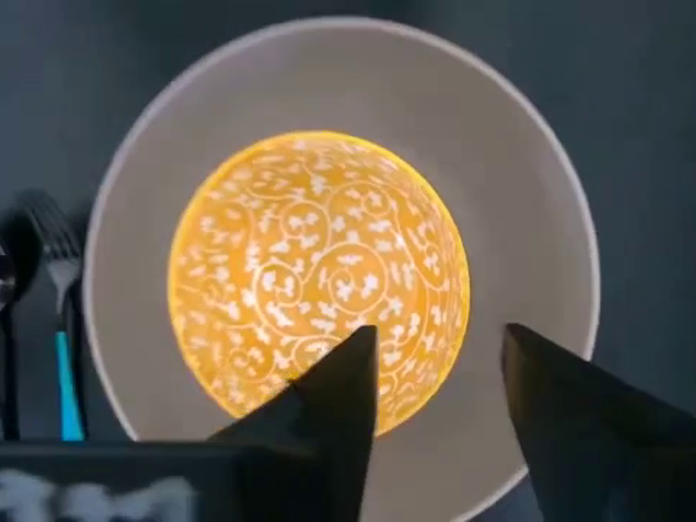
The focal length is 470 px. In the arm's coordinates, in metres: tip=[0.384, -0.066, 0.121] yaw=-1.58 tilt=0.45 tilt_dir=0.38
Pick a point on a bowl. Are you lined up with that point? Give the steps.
Bowl: at (319, 276)
Spot straight below the gripper: (455, 325)
Error right in the picture ≈ -0.055 m
Error up in the picture ≈ 0.018 m
Picture right, in the arm's axes = (cos(yaw), sin(yaw)) = (cos(-1.58), sin(-1.58)) = (-0.009, -1.000)
Picture up, in the arm's axes = (-sin(yaw), cos(yaw)) = (1.000, -0.009)
Move = error right × picture right + error up × picture up = -0.055 × (-0.009, -1.000) + 0.018 × (1.000, -0.009) = (0.018, 0.055) m
Goal = tip + move = (0.384, -0.066) + (0.018, 0.055) = (0.402, -0.011) m
Length of the move = √(0.018² + 0.055²) = 0.058 m
Lined up (within 0.02 m)? 0.058 ≥ 0.02, so no
